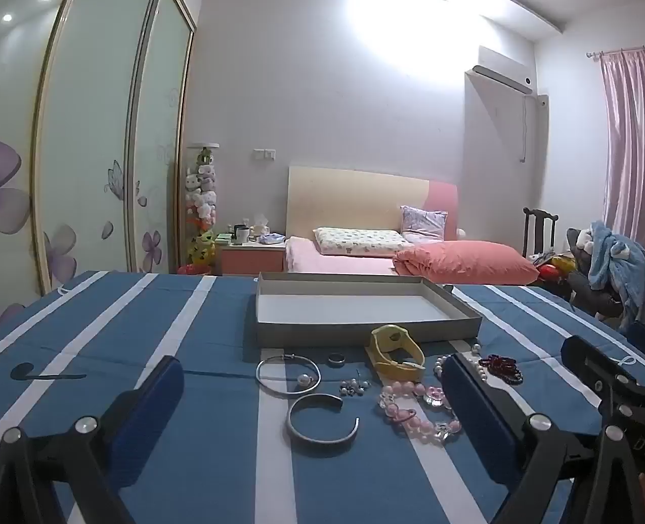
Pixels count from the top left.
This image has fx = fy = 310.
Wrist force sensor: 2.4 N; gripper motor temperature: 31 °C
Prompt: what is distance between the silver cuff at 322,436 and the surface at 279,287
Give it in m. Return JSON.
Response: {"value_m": 0.345}

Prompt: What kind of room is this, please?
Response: A bedroom

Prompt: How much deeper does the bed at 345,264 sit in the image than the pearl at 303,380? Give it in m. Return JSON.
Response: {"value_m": 1.566}

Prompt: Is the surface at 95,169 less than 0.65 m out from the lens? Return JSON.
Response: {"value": false}

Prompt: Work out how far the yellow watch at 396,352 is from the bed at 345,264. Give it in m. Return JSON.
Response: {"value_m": 1.489}

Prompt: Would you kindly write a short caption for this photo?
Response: Assorted jewellery and an empty tray wait on striped fabric between two robot grippers.

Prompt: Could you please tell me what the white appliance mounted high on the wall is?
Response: An air conditioner

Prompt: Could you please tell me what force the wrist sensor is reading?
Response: The wrist force sensor is reading 2.4 N.

